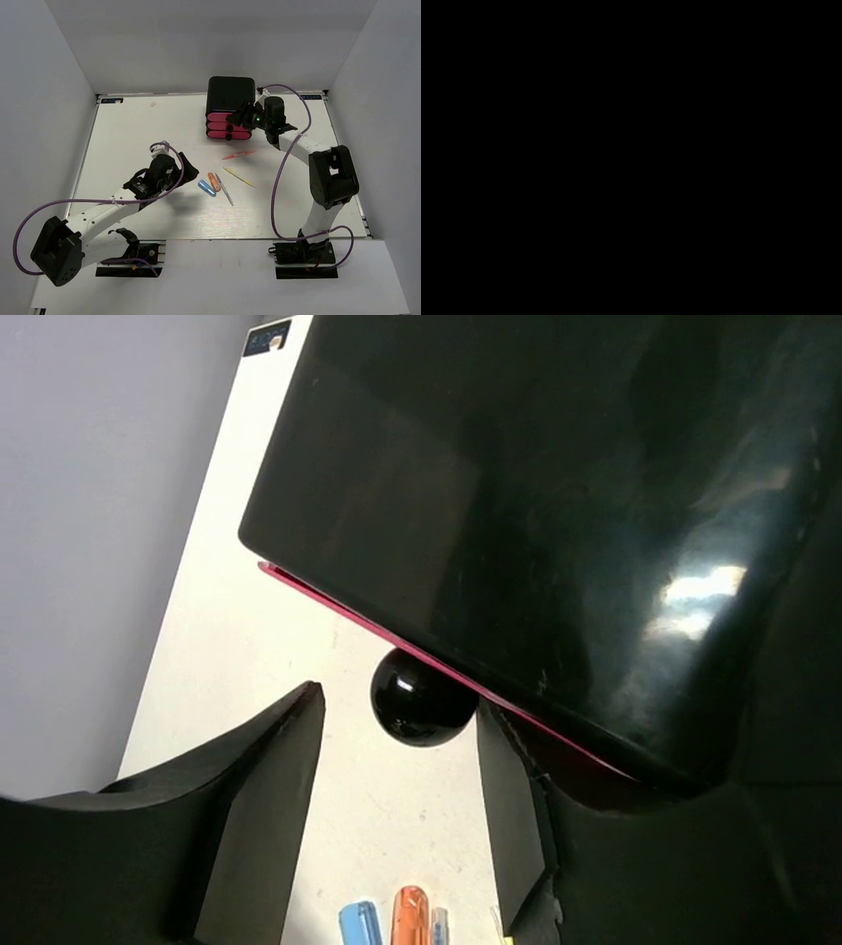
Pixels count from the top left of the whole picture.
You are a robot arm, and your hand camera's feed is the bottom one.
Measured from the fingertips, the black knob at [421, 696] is 1.8 cm away.
